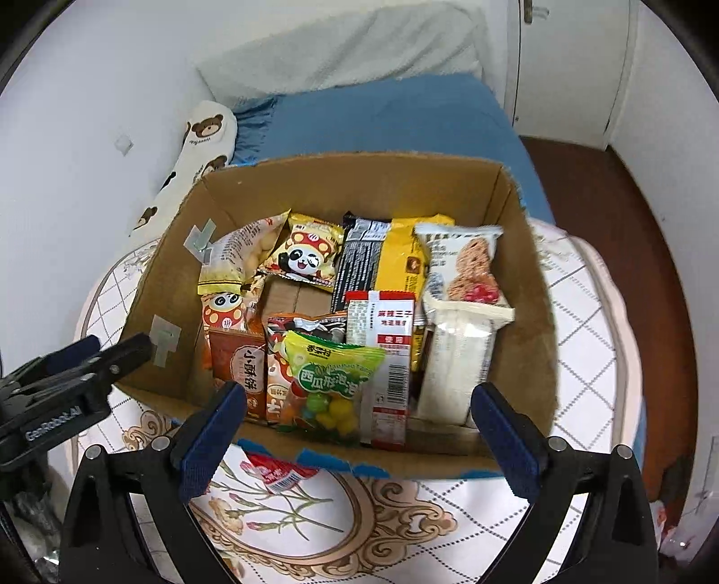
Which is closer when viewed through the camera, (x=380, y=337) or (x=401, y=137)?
(x=380, y=337)

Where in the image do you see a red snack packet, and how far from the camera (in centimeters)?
(274, 476), 20.0 centimeters

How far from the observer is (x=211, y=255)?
0.861 feet

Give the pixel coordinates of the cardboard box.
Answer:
(314, 454)

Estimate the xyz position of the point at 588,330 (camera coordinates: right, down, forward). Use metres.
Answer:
(0.243, 0.038, 0.220)

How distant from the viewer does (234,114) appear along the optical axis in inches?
47.49

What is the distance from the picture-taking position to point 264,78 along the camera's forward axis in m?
1.096

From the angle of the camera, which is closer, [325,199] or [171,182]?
[325,199]

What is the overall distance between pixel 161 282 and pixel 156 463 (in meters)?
0.240

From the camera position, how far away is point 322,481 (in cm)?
20.5

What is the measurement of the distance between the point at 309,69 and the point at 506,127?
0.986 meters

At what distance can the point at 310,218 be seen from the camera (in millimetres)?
301

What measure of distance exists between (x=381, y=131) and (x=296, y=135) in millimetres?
358

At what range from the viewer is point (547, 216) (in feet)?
2.131

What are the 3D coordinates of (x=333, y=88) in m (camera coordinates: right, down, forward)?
(-0.130, -1.036, 1.132)

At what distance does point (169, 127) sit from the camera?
3.094 feet

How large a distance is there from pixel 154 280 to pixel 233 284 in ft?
0.287

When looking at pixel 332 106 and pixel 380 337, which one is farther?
pixel 332 106

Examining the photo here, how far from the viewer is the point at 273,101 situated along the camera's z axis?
117.5 centimetres
